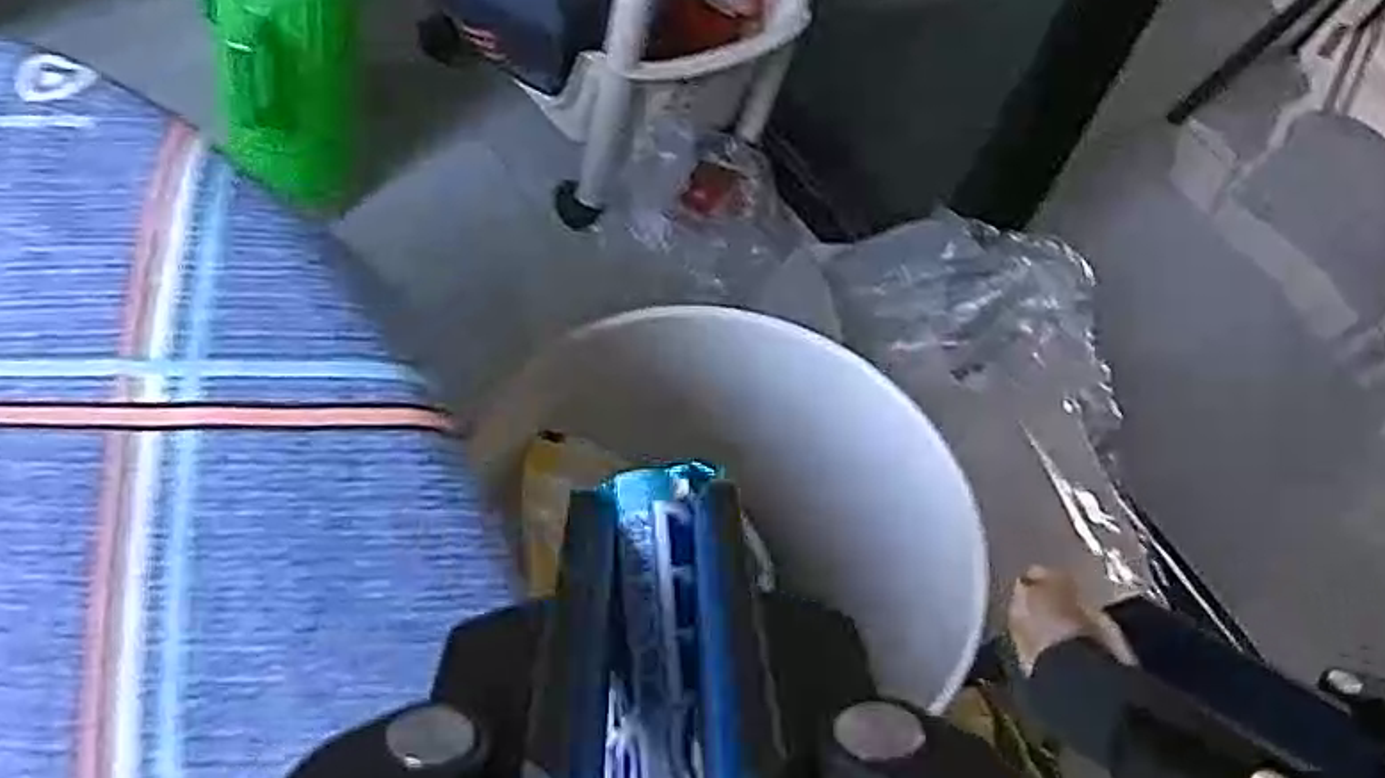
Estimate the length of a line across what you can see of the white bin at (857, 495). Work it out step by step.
Physical size ~ 19.0 cm
Opposite edges: (541, 351), (988, 583)
Apparent size = sqrt((988 - 541)**2 + (583 - 351)**2) = 504 px
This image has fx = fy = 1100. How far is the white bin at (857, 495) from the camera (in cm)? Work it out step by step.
Depth = focal length * physical size / apparent size = 1100 * 19.0 / 504 = 41.5 cm
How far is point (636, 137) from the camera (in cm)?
100.1
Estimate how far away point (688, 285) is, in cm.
103.7
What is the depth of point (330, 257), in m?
0.303
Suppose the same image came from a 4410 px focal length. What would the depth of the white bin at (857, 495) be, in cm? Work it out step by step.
Depth = focal length * physical size / apparent size = 4410 * 19.0 / 504 = 166.2 cm
